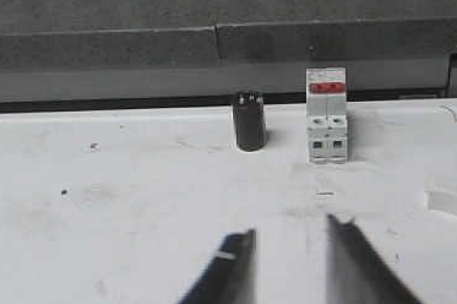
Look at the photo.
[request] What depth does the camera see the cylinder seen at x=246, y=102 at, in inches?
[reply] 21.4 in
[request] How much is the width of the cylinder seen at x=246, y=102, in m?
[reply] 0.028 m
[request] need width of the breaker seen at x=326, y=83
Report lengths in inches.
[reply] 1.4 in
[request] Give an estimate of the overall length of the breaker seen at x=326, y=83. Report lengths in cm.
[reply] 8.5 cm
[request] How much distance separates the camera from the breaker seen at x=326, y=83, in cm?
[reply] 52.1 cm
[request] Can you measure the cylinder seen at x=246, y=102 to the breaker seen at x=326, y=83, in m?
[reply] 0.076 m
